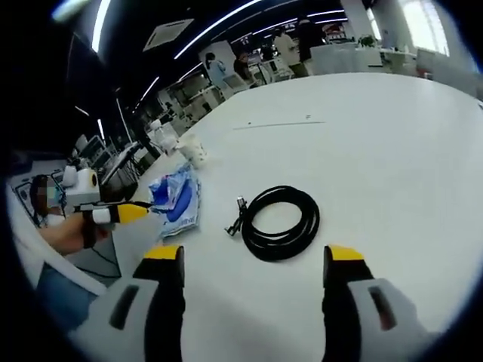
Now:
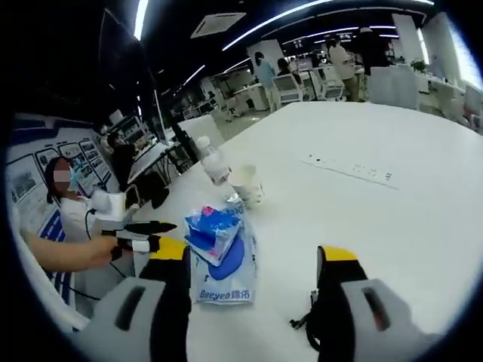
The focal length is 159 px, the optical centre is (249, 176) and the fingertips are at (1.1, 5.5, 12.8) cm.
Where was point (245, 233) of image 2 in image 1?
[192, 182]
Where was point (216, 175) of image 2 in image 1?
[167, 146]
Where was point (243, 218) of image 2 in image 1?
[190, 173]
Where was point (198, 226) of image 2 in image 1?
[158, 188]
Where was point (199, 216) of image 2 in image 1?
[159, 183]
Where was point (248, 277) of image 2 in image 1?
[193, 208]
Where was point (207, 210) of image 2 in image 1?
[165, 177]
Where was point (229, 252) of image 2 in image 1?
[180, 197]
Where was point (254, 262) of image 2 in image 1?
[198, 197]
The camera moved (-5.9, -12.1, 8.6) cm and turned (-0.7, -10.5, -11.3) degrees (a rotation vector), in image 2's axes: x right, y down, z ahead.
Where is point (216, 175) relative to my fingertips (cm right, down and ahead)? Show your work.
In image 1: (167, 146)
Lens distortion: too large to triangulate
Estimated depth: about 35.1 cm
Right of the camera: about -7.4 cm
Down from the camera: about -0.4 cm
From the fingertips = (right, down, depth) - fingertips = (-7.4, -0.4, 35.1) - (1.1, 5.5, 12.8) = (-8.5, -5.9, 22.3) cm
Between the fingers? no
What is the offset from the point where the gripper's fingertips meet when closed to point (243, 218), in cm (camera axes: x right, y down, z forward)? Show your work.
In image 1: (190, 173)
Lens distortion: small
Corrected for the turn = (190, 173) rotated by (0.7, 10.5, 11.3) degrees = (223, 163)
Shift in y = 163 - 218 = -55 px
Pixels from centre = 163 - 176 = -13 px
Depth = (focal length * move down - pixels from centre * move ahead) / shift = (159 * (-12.1) - (-13) * 8.6) / (-55) = (-1923.9 - (-111.8)) / (-55) = -1812.1 / (-55) = 32.9 cm
Right of the camera = (x - centre x) * depth / focal length = (243 - 249) * 32.9 / 159 = -1.2 cm
Down from the camera = (y - centre y) * depth / focal length = (218 - 176) * 32.9 / 159 = 8.7 cm
From the fingertips = (right, down, depth) - fingertips = (-1.2, 8.7, 32.9) - (1.1, 5.5, 12.8) = (-2.3, 3.2, 20.1) cm
Between the fingers? no
